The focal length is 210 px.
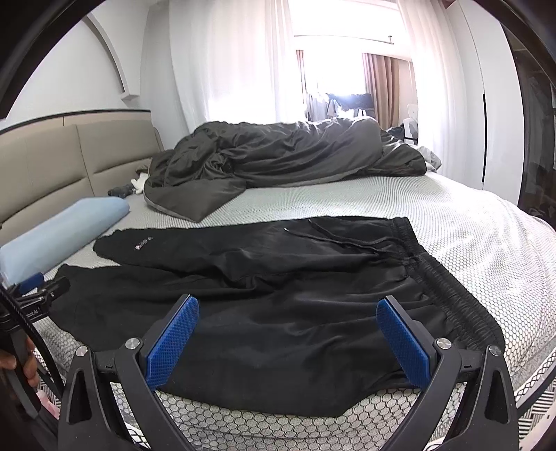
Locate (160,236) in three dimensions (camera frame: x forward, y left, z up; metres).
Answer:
(0.563, 0.372, -0.002)

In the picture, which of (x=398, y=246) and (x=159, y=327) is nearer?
(x=159, y=327)

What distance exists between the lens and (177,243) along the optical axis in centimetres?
50.7

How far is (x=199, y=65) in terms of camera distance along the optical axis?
4.856 ft

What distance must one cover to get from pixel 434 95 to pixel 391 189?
72.19 inches

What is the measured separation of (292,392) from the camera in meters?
0.15

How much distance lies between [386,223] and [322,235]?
14.4 centimetres

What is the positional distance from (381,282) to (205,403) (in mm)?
271

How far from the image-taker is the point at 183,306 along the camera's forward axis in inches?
3.79

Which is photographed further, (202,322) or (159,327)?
(202,322)

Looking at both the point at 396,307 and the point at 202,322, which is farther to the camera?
the point at 202,322

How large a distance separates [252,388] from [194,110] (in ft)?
7.48

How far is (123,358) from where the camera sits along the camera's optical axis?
0.166ft

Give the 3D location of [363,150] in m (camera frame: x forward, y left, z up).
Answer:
(1.014, -0.416, 0.454)

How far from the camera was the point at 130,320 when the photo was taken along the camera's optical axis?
24.0 centimetres

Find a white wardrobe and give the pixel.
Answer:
(487,121)

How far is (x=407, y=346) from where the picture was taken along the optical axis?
0.07 meters

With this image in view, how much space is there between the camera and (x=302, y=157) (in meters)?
0.99
